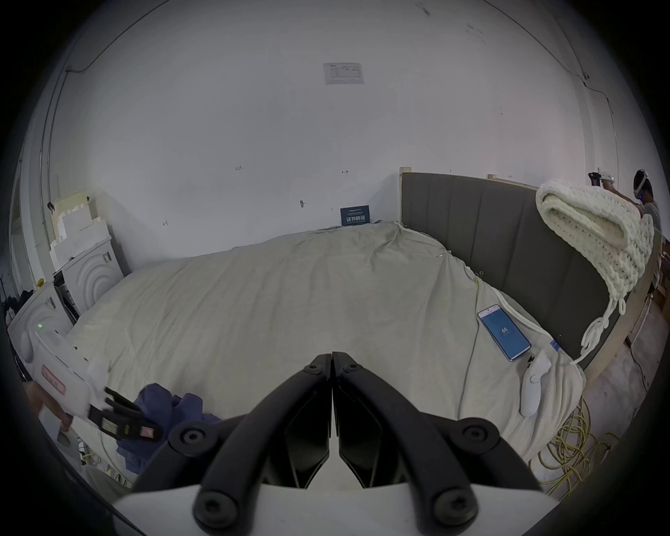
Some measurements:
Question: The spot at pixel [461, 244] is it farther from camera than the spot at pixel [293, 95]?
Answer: No.

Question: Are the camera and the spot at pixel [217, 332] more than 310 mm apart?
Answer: Yes.

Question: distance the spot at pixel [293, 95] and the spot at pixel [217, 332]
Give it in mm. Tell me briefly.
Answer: Just about 1204 mm.

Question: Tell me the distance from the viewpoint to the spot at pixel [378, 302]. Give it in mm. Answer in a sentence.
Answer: I'd estimate 505 mm.

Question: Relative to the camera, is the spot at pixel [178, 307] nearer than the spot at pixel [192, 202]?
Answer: Yes.

